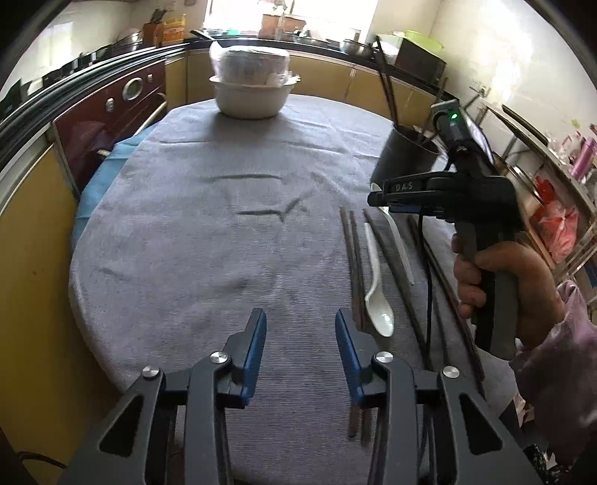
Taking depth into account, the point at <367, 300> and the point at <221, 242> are 5.9 inches apart.
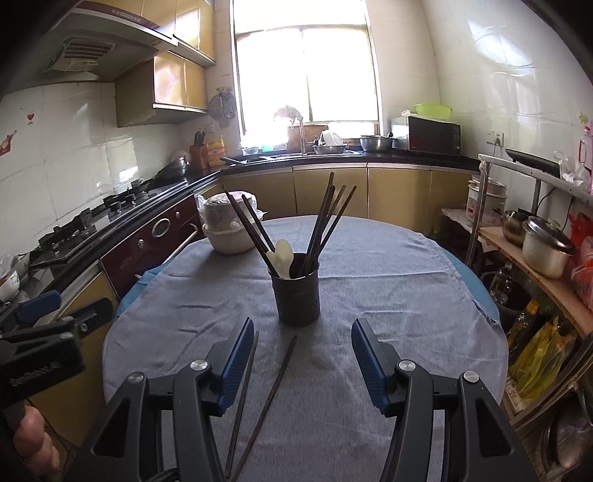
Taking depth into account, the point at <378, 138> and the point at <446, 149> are 20.1 inches apart.
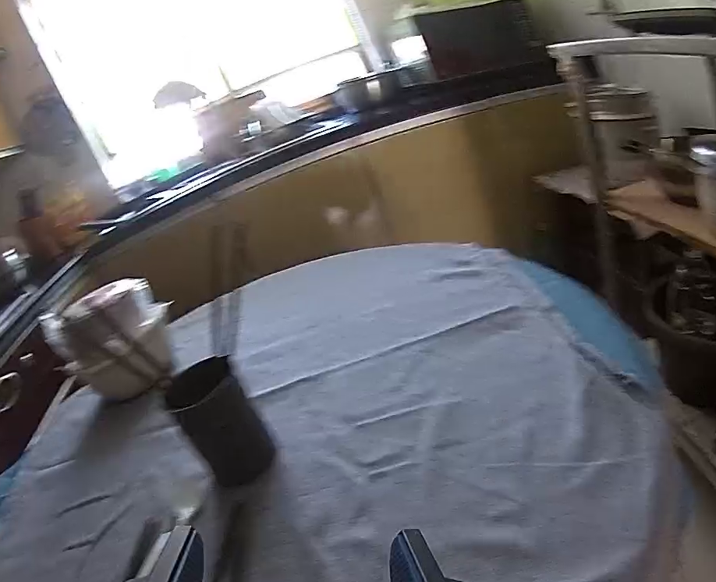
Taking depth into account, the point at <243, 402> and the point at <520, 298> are 13.6 inches apart.
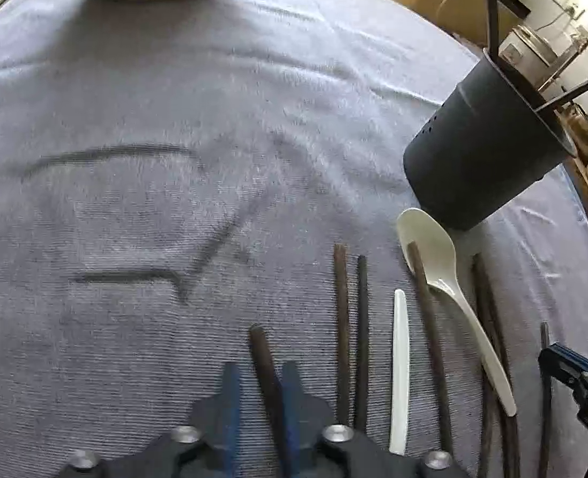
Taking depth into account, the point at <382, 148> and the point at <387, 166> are 0.6 inches apart.
